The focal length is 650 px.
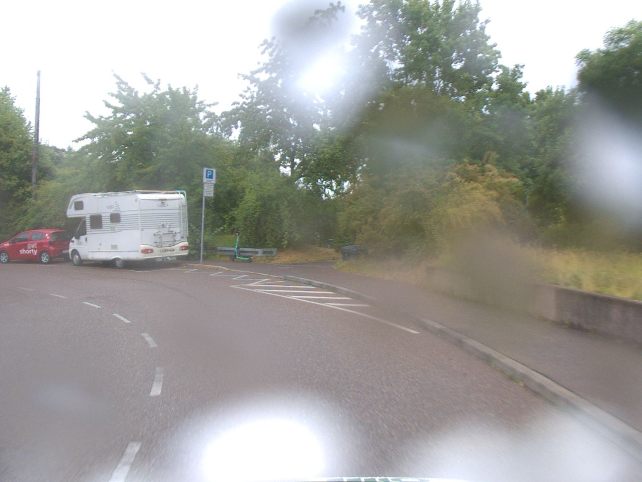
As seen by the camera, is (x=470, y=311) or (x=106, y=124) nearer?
(x=470, y=311)

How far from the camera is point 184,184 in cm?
3248

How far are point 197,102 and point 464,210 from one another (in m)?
21.4

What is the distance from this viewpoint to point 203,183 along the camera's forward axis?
2602cm

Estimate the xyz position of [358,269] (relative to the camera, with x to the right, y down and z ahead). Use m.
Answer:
(1.18, 0.87, 20.58)

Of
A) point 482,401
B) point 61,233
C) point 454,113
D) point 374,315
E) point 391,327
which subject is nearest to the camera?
point 482,401

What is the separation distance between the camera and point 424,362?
7.67 metres

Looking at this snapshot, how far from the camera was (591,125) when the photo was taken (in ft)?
89.1

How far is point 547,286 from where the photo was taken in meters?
10.4

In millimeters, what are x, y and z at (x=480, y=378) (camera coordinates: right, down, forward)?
(1662, 1363, 6694)

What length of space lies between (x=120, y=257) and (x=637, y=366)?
73.9 feet

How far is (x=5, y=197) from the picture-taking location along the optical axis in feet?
124

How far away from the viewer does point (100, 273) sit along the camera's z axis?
83.6 ft

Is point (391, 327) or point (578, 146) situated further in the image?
point (578, 146)

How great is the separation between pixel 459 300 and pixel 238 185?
19944mm

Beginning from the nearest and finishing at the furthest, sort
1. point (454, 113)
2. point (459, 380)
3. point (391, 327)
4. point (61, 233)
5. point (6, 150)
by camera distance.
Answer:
point (459, 380) < point (391, 327) < point (454, 113) < point (61, 233) < point (6, 150)

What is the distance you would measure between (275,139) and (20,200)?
52.0 ft

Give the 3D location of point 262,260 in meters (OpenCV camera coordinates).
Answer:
(-2.38, 0.76, 26.64)

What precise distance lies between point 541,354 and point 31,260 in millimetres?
27890

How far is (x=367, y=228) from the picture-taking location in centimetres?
2003

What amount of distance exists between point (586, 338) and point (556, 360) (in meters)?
1.72

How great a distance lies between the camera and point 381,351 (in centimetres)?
838

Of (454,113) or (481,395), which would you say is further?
(454,113)
